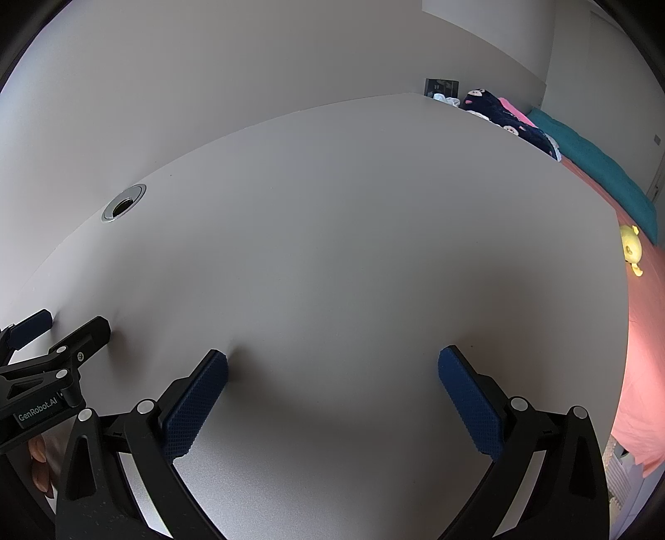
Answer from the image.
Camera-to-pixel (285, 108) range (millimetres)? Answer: 301 mm.
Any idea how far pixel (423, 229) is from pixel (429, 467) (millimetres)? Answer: Somewhere around 141 mm.
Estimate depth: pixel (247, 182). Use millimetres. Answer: Around 200 mm.
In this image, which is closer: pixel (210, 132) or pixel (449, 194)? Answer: That's pixel (449, 194).
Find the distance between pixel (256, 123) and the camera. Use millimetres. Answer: Looks like 291 mm.
